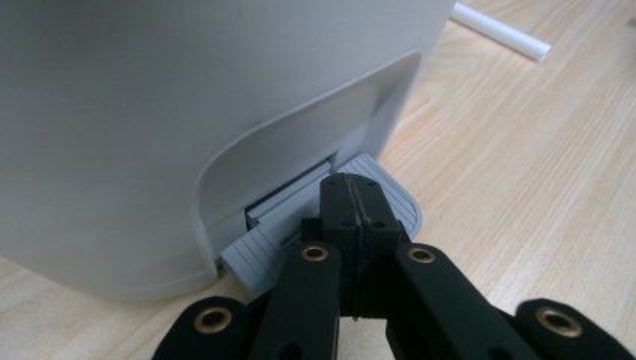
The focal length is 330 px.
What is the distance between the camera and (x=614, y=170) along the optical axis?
175mm

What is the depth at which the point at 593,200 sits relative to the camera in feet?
0.528

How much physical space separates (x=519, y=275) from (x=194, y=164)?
0.445ft

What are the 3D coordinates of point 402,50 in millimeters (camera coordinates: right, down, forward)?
(20, -30, 76)

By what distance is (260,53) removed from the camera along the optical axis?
0.160ft

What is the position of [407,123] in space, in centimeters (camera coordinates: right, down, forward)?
(4.9, -3.1, 18.0)

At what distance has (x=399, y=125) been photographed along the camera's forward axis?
178mm

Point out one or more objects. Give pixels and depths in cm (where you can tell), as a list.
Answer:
- bin (186,113): 4.9 cm
- pedal (390,197)

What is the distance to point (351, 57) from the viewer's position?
0.063 m

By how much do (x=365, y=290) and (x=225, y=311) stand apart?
35 millimetres

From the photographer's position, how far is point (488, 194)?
0.512 feet

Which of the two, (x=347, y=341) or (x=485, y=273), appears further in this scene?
(x=485, y=273)

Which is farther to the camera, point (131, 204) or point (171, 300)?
point (171, 300)

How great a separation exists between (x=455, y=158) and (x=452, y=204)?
1.19 inches

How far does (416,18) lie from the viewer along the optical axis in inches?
2.83

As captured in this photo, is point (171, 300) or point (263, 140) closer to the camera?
point (263, 140)

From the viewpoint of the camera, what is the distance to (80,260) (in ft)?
0.239

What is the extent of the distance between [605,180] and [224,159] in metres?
0.200
